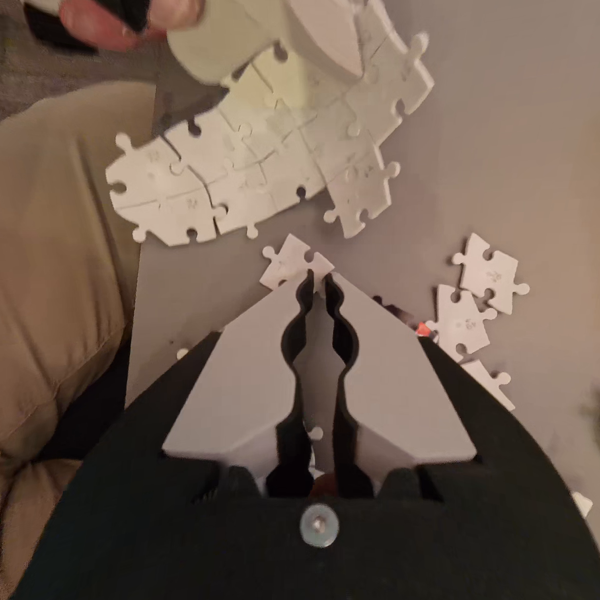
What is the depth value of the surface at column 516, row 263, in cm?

About 15.2 centimetres.

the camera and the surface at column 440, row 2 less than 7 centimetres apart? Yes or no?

No.

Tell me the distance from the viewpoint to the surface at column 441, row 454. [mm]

Looks like 62 millimetres.

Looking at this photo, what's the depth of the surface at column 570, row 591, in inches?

It's roughly 1.7 inches from the lens.

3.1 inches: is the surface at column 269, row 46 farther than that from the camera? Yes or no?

Yes.

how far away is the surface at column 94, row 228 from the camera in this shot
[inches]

The depth is 9.7 inches.

